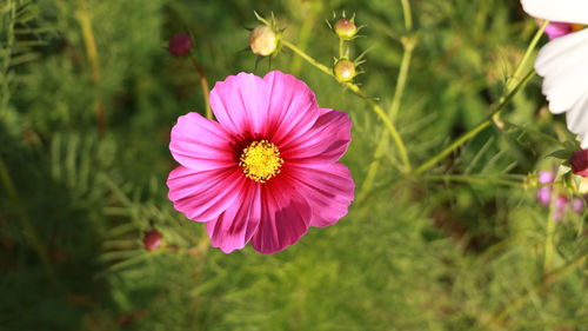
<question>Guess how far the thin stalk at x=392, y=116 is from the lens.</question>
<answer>35.4 cm.</answer>
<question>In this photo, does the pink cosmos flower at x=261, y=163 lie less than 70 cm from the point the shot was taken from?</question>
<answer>Yes.</answer>
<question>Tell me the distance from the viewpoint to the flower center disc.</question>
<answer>30.9 cm.</answer>
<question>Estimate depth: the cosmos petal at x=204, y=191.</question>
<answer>30.1 cm.</answer>
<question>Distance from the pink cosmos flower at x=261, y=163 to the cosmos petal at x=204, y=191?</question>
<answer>2.5 cm.</answer>
